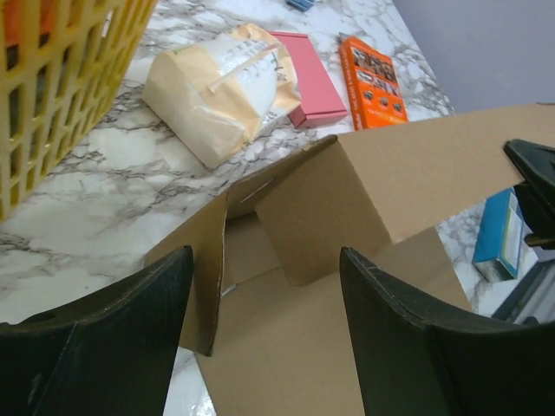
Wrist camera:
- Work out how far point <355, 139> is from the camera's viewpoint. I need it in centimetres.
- ~17.4 centimetres
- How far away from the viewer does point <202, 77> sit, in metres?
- ~0.290 metres
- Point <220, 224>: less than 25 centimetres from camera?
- Yes
